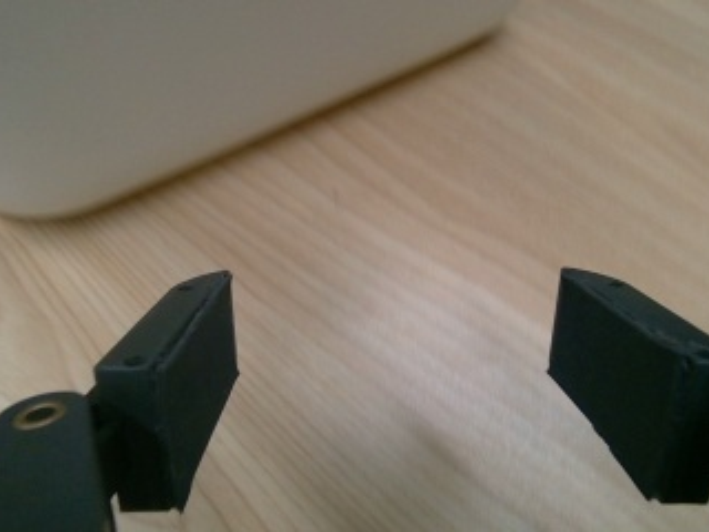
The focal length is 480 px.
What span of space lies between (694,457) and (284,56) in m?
0.14

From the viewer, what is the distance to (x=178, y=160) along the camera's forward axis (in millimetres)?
157

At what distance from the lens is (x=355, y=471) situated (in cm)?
12.4

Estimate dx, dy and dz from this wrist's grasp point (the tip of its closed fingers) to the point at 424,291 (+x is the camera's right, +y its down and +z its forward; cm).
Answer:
(1.3, 0.2, 4.1)

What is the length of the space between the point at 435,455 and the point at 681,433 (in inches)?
2.81

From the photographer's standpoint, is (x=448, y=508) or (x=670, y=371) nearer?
(x=670, y=371)

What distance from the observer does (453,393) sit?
0.453 feet

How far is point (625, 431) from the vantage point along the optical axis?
0.08 meters

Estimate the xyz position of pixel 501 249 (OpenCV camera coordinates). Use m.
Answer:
(0.051, -0.006, 0.166)

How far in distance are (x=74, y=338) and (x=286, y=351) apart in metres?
0.06

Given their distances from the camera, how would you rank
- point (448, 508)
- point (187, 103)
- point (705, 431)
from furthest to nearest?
point (187, 103) → point (448, 508) → point (705, 431)

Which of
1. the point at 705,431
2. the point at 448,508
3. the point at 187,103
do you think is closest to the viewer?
the point at 705,431

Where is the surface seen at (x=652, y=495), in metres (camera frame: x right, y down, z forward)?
(0.044, 0.034, 0.071)

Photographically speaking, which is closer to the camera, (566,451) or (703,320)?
(566,451)

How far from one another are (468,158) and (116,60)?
0.12 metres

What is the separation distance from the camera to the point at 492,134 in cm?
19.5

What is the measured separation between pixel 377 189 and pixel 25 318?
11.6 cm

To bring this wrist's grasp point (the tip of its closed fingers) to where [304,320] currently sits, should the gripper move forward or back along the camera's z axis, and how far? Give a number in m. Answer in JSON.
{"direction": "forward", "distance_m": 0.032}

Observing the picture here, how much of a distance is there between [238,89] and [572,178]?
12.8cm

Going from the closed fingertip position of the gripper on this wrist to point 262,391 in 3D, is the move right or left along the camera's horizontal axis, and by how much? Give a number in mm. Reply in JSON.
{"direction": "left", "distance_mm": 34}

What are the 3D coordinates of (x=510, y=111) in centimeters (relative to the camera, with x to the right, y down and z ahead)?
(6.6, -6.5, 20.3)

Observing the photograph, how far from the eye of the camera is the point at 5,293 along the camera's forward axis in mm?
138

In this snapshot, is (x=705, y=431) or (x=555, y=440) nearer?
(x=705, y=431)

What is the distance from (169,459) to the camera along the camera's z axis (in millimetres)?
67

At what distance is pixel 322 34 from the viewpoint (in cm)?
15.4

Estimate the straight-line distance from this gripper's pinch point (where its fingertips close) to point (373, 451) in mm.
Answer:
45

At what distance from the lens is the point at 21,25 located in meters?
0.10
